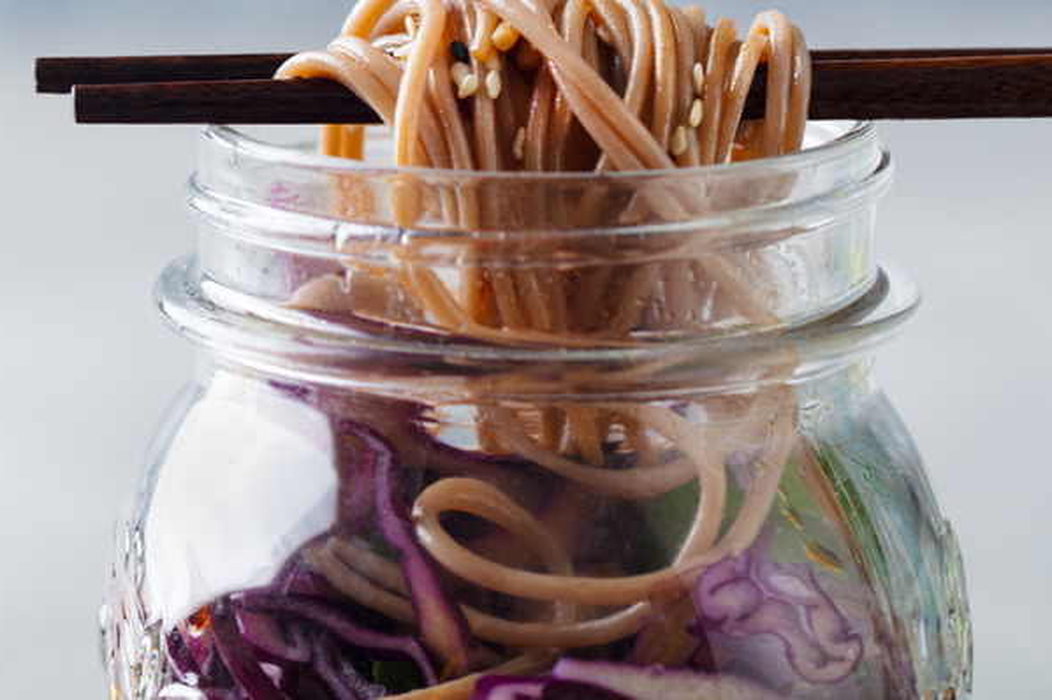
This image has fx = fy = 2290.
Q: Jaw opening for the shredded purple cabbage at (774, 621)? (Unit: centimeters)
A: 1.2 centimeters
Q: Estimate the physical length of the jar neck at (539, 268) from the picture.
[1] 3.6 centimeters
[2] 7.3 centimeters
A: [2] 7.3 centimeters
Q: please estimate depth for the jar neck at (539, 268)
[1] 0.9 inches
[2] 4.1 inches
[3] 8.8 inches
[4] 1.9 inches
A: [3] 8.8 inches
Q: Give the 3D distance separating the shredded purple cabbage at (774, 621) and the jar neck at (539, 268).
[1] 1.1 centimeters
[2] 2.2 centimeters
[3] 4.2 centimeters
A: [3] 4.2 centimeters
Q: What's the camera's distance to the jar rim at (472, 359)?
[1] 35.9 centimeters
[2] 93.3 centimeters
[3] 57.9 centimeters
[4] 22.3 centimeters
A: [4] 22.3 centimeters
